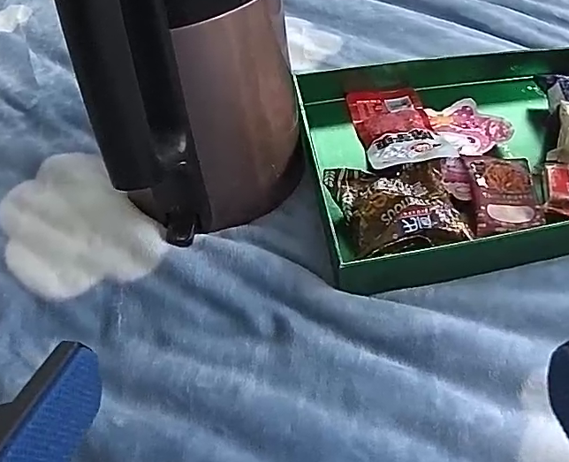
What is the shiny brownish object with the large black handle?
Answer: It is a jug or kettle-like vessel.
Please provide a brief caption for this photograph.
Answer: Jug beside a green tray of packets
How long would a straight line from the green tray at column 527, row 246 to the blue cloud blanket at column 251, row 374 be, in cm?
Answer: Approximately 18.8cm.
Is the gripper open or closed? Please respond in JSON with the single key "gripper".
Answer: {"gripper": "open"}
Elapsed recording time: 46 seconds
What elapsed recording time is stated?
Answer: The stated elapsed recording time is 46 seconds.
